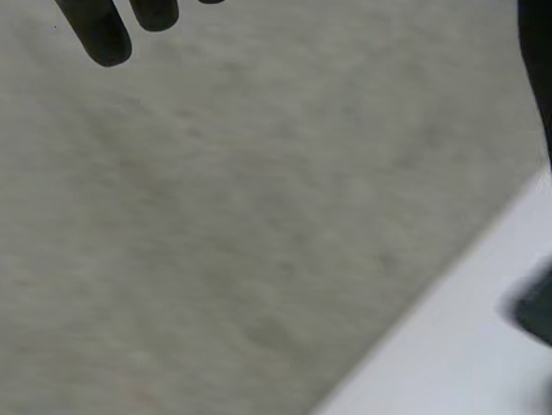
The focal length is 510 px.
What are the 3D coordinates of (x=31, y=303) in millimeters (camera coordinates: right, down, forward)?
(-253, 99, 554)

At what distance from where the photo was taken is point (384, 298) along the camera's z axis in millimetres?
667

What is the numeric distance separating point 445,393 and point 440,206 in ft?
1.094

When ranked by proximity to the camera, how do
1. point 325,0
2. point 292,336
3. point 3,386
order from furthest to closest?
point 325,0 > point 292,336 > point 3,386

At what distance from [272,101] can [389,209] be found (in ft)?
0.711

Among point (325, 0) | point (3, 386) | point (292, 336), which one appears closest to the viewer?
point (3, 386)

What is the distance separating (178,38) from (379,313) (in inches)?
17.30

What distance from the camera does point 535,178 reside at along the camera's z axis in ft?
2.554

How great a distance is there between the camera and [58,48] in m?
0.612

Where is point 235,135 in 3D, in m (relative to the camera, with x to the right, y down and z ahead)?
(-0.051, -0.093, 0.654)

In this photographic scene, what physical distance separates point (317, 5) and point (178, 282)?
0.437m

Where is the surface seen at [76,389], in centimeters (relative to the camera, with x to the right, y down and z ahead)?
(-20.5, 18.7, 55.0)

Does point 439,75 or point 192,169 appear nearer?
point 192,169

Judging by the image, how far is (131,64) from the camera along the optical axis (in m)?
0.634

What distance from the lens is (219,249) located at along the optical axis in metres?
0.620

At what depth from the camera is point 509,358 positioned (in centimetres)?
41.3

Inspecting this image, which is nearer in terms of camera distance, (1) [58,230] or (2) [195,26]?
(1) [58,230]

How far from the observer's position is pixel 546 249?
53.7cm

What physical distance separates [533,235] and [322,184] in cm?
26.5

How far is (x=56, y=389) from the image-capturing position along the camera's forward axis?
545 mm

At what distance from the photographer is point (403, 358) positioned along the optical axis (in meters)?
0.567

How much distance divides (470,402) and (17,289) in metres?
0.452
